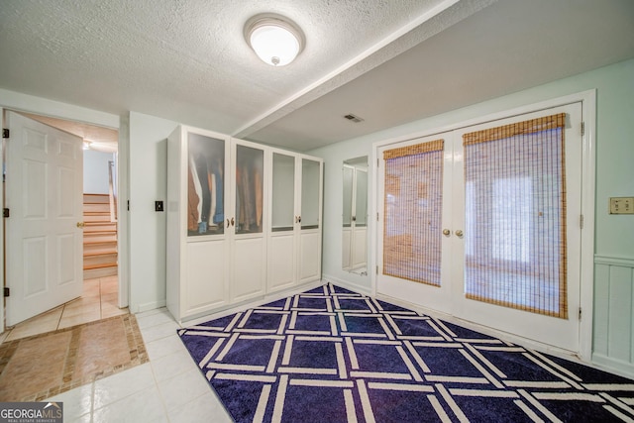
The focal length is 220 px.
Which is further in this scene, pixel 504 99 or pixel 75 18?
pixel 504 99

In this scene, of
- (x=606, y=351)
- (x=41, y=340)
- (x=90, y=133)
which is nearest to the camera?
(x=606, y=351)

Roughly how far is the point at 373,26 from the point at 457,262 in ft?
7.58

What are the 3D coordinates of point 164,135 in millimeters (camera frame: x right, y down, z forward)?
(-1872, -939, 2734)

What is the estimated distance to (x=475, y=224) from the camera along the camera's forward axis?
2.31m

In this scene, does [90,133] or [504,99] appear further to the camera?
[90,133]

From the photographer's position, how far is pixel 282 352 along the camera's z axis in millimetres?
1865

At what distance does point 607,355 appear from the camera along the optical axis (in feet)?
5.55

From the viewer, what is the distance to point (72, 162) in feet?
9.57

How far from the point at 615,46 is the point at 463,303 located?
2319 mm

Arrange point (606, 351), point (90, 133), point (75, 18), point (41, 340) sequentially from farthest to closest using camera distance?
1. point (90, 133)
2. point (41, 340)
3. point (606, 351)
4. point (75, 18)

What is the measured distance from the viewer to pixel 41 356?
5.92ft

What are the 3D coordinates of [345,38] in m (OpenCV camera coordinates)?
(0.18, -1.14, 1.46)

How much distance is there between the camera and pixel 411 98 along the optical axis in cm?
219

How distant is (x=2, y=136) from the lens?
7.09 ft

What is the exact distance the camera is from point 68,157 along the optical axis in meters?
2.86

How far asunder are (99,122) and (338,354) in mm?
3533

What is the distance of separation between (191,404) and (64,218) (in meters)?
3.04

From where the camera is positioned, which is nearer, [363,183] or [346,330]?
[346,330]

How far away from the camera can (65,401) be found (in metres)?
1.38

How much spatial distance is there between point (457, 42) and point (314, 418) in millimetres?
2473

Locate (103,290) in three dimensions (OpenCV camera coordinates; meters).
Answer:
(-3.13, 1.16, 3.26)

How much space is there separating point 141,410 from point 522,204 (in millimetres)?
3306
